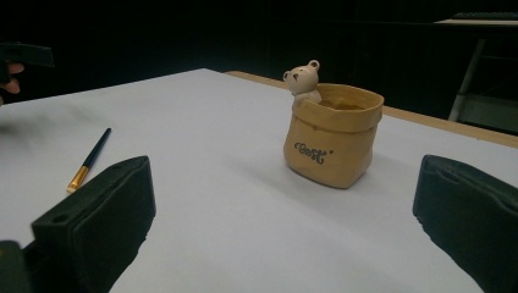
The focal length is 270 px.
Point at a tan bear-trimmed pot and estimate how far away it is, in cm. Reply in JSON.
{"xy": [334, 125], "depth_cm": 21.6}
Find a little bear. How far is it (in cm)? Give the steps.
Location: (301, 77)
Opposite edges: (286, 82), (318, 81)
Size in pixels = sqrt((318 - 286)^2 + (82 - 81)^2) = 32 px
Physical size: about 2.7 cm
Distance from the camera = focal length * physical size / size in pixels = 270 * 2.7 / 32 = 22.8 cm
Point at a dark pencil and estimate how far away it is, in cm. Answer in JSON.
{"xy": [76, 180], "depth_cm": 25.3}
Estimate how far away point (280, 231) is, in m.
0.20
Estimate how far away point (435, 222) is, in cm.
7.6
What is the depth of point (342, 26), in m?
1.16
